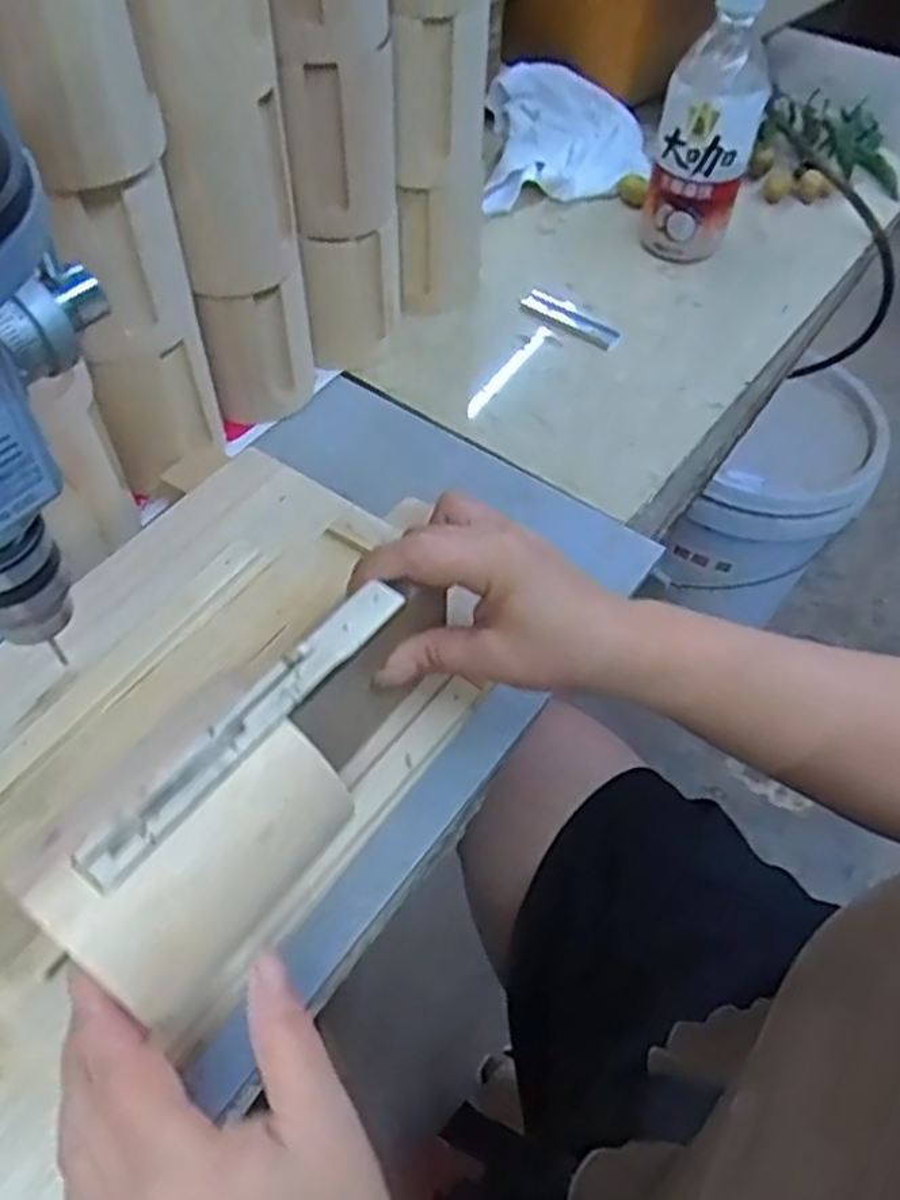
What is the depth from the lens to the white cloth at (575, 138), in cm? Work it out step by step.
Edges: (490, 173), (650, 172)
True size across the view ≈ 13.9 cm
Apparent size = √((650 − 490)² + (173 − 172)²) = 160 px
Focal length ≈ 840 px
Depth = focal length × true size ÷ apparent size = 840 × 13.9 ÷ 160 = 73.0 cm
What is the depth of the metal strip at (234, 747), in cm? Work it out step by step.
Edges: (86, 880), (401, 582)
True size across the view ≈ 15.6 cm
Apparent size = √((401 − 86)² + (880 − 582)²) = 434 px
Depth = focal length × true size ÷ apparent size = 840 × 15.6 ÷ 434 = 30.2 cm
